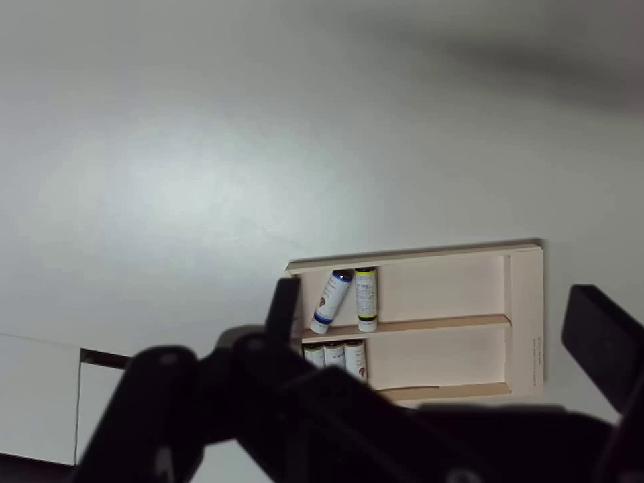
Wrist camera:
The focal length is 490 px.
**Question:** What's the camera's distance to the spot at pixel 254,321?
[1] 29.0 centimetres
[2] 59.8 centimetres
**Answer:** 2

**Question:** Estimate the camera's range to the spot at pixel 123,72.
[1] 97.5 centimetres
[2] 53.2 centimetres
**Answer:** 2

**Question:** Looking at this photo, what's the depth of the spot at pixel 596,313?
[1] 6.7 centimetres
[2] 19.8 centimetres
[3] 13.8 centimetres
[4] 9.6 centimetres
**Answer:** 3

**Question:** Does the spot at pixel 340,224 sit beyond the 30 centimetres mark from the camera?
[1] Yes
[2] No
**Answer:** 1

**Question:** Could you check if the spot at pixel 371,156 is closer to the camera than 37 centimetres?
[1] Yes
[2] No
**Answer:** 2

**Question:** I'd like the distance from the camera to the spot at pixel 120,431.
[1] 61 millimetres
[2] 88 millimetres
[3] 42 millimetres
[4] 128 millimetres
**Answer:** 2

